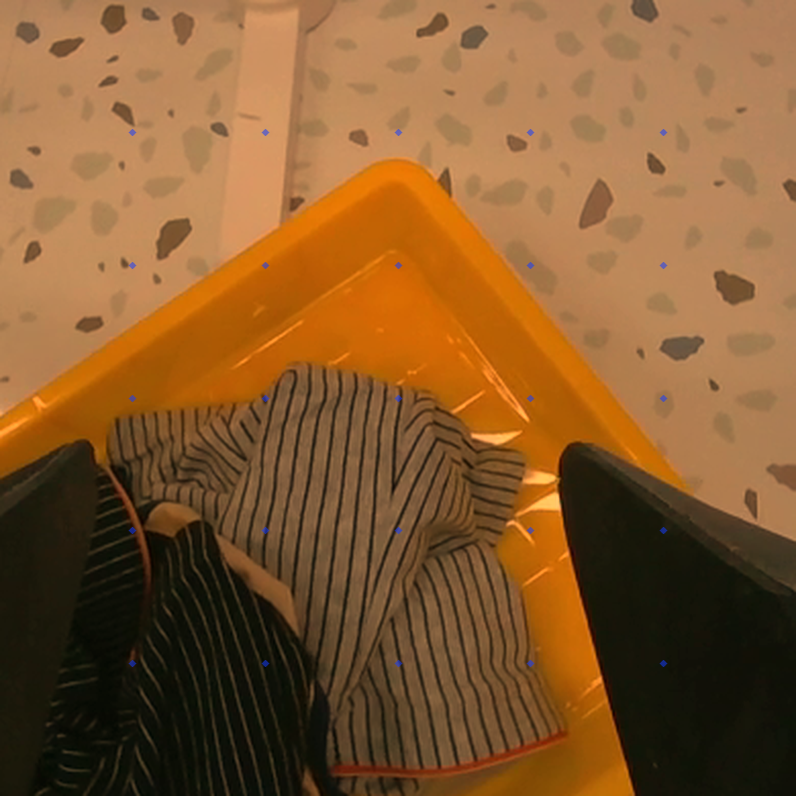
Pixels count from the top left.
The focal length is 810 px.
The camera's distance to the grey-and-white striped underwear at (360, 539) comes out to 11.6 inches.
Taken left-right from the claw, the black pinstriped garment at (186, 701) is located 1.8 inches left.
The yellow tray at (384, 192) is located 8.2 inches from the end effector's fingertips.
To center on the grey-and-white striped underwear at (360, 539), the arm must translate right.
